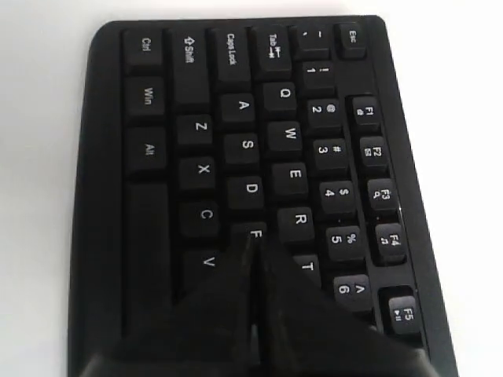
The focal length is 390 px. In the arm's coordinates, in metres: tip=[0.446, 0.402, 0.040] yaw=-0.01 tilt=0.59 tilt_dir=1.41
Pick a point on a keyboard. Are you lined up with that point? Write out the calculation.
Keyboard: at (228, 127)
Where the gripper would land: (245, 277)
Offset right in the picture ~ -0.009 m
Offset up in the picture ~ 0.061 m
Picture right, in the arm's axes = (cos(yaw), sin(yaw)) = (cos(-0.01), sin(-0.01)) = (1.000, -0.010)
Picture up, in the arm's axes = (-sin(yaw), cos(yaw)) = (0.010, 1.000)
Move = offset right * picture right + offset up * picture up = -0.009 * (1.000, -0.010) + 0.061 * (0.010, 1.000) = (-0.008, 0.061) m
Target = tip + move = (0.446, 0.402) + (-0.008, 0.061) = (0.438, 0.463) m
Length of the move = sqrt((-0.008)**2 + 0.061**2) = 0.062 m
Lined up (within 0.02 m)? 0.062 >= 0.02, so no
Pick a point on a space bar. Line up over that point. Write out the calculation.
Space bar: at (147, 271)
Where the gripper would land: (245, 277)
Offset right in the picture ~ -0.037 m
Offset up in the picture ~ 0.002 m
Picture right, in the arm's axes = (cos(yaw), sin(yaw)) = (cos(-0.01), sin(-0.01)) = (1.000, -0.010)
Picture up, in the arm's axes = (-sin(yaw), cos(yaw)) = (0.010, 1.000)
Move = offset right * picture right + offset up * picture up = -0.037 * (1.000, -0.010) + 0.002 * (0.010, 1.000) = (-0.037, 0.002) m
Target = tip + move = (0.446, 0.402) + (-0.037, 0.002) = (0.409, 0.404) m
Length of the move = sqrt((-0.037)**2 + 0.002**2) = 0.037 m
Lined up before the move (within 0.02 m)? 0.037 >= 0.02, so no
